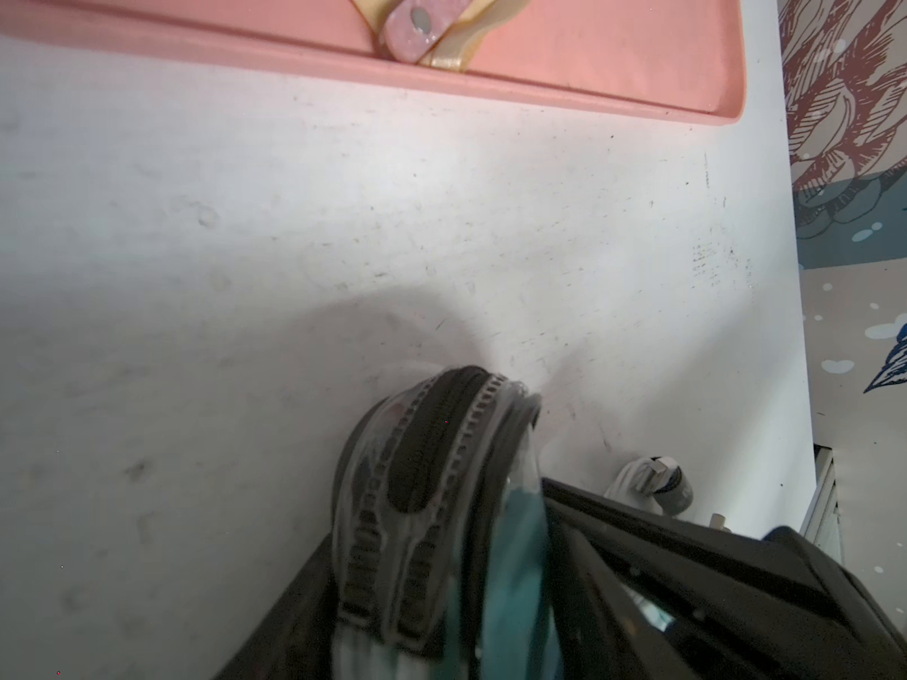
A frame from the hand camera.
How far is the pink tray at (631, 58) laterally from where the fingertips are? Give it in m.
right by 0.088

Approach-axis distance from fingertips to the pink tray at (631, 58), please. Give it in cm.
15.9

